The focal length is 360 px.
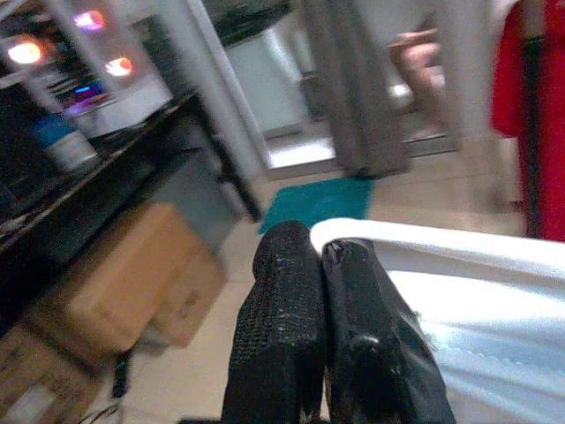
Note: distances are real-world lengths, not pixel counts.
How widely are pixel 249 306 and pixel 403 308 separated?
28mm

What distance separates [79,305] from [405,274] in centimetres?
100.6

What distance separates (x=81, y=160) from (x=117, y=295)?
15.48 inches

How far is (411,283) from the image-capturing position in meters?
0.094

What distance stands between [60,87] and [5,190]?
366 millimetres

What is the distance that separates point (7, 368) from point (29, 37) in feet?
2.892

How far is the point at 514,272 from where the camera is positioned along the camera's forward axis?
0.088 metres

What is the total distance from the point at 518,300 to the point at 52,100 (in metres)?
1.257

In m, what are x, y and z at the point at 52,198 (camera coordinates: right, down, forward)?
(-0.581, -0.031, 0.889)

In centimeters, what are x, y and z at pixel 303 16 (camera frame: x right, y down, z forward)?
(5.3, -59.0, 108.4)

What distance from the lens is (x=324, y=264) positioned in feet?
0.258

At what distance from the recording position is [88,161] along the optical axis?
99.5 centimetres

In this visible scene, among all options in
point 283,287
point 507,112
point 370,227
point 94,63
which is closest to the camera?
point 283,287

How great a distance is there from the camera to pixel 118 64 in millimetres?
1026

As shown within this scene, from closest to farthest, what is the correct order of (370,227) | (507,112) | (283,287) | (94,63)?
1. (283,287)
2. (370,227)
3. (507,112)
4. (94,63)

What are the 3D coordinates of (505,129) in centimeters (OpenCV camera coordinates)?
(48.1, -17.8, 78.2)

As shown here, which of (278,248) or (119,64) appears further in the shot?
(119,64)

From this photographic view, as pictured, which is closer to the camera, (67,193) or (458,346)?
(458,346)

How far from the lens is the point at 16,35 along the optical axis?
3.132 ft

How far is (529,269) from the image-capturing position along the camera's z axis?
8.3 centimetres

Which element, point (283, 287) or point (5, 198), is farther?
point (5, 198)

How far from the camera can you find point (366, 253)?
77 mm

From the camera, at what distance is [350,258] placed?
0.075 metres
